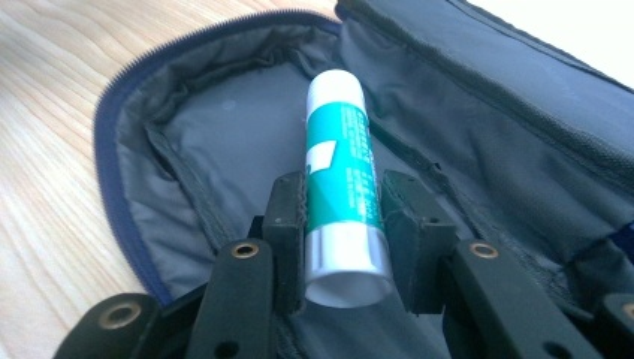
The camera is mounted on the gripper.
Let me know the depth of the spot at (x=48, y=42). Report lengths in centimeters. 23.0
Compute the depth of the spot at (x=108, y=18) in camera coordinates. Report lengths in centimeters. 24.4
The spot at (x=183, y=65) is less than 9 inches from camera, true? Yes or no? Yes
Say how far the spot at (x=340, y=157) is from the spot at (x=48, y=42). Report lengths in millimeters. 257
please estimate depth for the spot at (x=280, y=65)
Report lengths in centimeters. 19.2
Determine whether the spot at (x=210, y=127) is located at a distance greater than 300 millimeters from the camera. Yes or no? No
